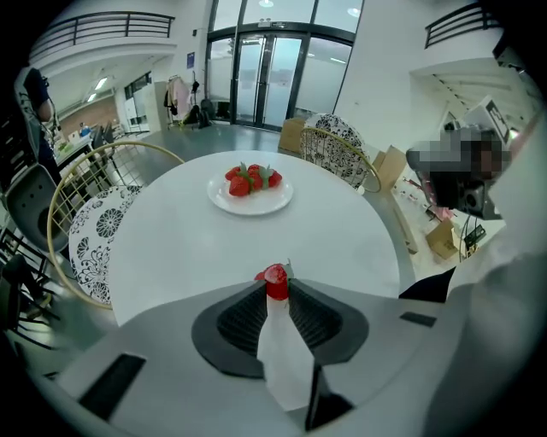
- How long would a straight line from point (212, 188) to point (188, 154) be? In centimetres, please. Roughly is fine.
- 245 centimetres
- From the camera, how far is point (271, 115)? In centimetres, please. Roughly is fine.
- 277 centimetres
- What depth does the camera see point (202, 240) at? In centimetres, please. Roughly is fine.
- 15 centimetres
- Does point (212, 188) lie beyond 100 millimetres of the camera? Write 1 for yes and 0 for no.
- 1
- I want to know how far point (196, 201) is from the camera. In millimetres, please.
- 192 millimetres
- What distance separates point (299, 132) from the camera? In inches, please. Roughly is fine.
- 76 inches
